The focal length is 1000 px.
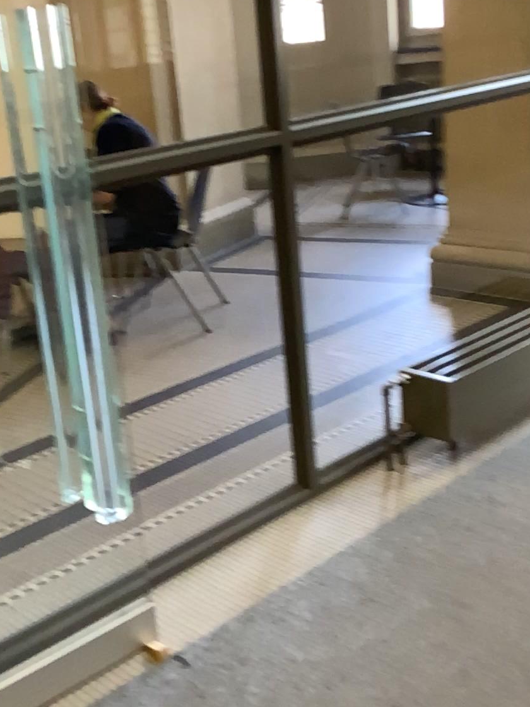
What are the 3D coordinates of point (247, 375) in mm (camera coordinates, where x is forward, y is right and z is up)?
(4369, -80, -92)

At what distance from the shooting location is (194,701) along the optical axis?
7.54 ft

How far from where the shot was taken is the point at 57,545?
3059mm

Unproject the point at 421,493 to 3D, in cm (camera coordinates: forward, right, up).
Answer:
(316, 48, -43)

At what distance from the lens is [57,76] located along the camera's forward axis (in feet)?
6.76

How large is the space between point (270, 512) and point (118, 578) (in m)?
0.53

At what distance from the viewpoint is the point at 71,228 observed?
6.99 feet

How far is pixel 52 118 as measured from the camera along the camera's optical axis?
207 centimetres

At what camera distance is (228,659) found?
2436 millimetres

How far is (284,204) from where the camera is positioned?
2.84m

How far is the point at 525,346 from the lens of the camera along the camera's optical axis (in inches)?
139

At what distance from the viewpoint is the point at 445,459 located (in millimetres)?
3344

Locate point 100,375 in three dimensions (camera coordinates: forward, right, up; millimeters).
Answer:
(2255, -373, -49)
